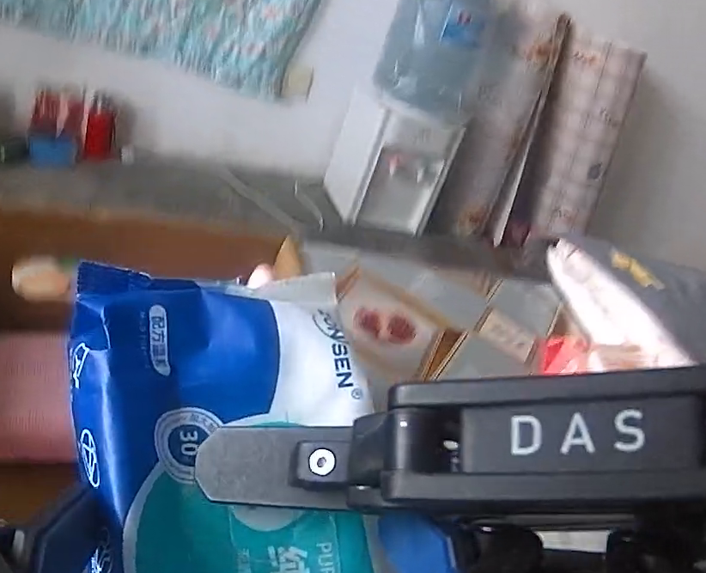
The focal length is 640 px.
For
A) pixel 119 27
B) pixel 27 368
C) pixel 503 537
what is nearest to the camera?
pixel 503 537

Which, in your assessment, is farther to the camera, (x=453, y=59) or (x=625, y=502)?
(x=453, y=59)

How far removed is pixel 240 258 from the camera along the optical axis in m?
0.408

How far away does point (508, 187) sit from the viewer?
1963mm

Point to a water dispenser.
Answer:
(398, 160)

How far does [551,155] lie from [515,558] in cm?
200.6

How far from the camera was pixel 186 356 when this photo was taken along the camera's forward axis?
14.1 centimetres

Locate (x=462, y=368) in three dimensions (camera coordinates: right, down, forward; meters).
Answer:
(0.102, 0.073, 0.585)

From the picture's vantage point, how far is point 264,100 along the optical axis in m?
1.792

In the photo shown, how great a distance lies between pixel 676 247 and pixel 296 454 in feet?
9.002

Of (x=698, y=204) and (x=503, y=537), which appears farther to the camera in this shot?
(x=698, y=204)

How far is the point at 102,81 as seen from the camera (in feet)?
5.397

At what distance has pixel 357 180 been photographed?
1.795m

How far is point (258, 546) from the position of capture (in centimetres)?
12.9

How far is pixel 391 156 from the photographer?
175.7cm

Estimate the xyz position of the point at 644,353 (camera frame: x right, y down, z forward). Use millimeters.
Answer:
(303, 62, 611)

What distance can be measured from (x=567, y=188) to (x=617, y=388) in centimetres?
200.6

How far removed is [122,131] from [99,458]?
1.804 meters
